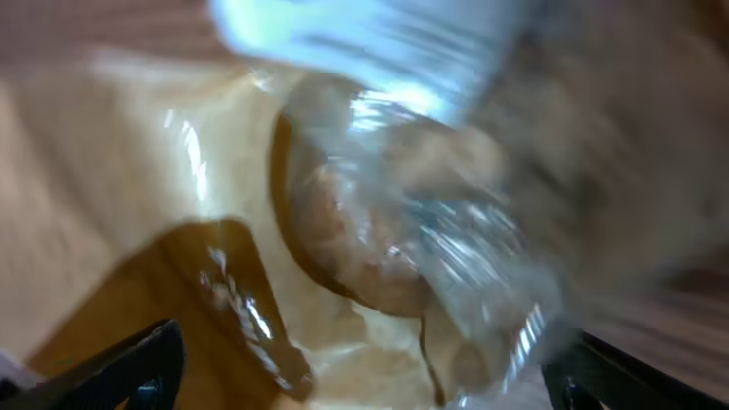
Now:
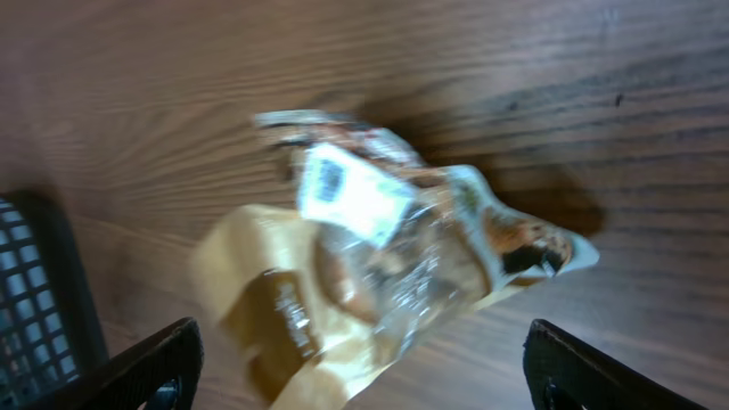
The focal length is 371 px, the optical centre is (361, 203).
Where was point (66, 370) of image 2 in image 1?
out of view
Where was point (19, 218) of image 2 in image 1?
out of view
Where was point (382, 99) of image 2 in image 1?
out of view
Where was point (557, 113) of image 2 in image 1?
out of view
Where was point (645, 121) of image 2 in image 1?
out of view
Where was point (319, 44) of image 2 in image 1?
out of view
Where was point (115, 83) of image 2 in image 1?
out of view
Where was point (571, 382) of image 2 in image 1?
on the gripper
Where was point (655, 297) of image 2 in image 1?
out of view
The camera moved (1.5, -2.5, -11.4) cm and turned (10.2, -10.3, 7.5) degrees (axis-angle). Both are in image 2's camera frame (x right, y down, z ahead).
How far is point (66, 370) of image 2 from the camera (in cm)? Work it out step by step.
In image 1: out of view, so can't triangulate
Depth by eye ≈ 52.9 cm
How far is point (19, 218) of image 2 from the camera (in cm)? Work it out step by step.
In image 1: out of view, so can't triangulate
Depth by eye ≈ 46.8 cm
